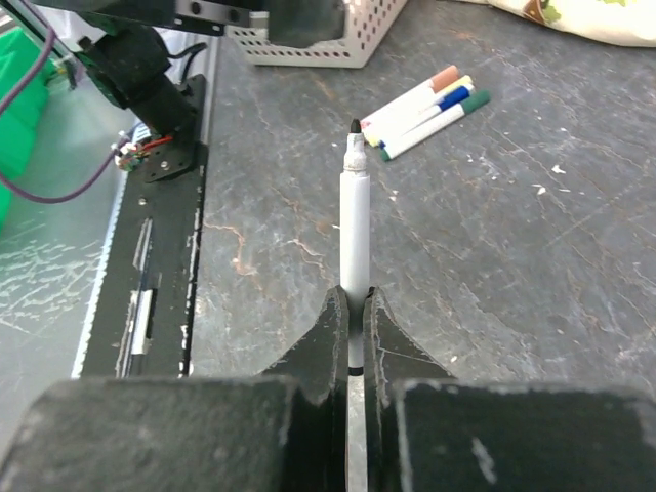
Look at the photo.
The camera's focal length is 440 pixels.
**Tell me how far into the scene point column 523, row 193 sits, measured from the camera. Measure in m. Just the number.**
0.357

**Distance to point column 3, row 120 exceeds distance to point column 382, row 31 by how much? Measure in m. Just the number.**
0.177

**camera to point column 3, row 259 distance pls
Measure in m. Just the number.**
0.604

**How far do you reckon point column 490, row 171 is from point column 139, row 77? Measure in m. Just the number.**
0.399

**I want the depth gap: how far behind point column 606, row 256 is point column 490, row 171? Measure in m. Just the number.**
0.079

**Work out how far point column 139, row 77 is from the camera's viewpoint. Measure in m. Just the number.**
0.516

**Quick check: how far is point column 523, row 193 from point column 3, row 120? Measure in m. Just the number.**
0.772

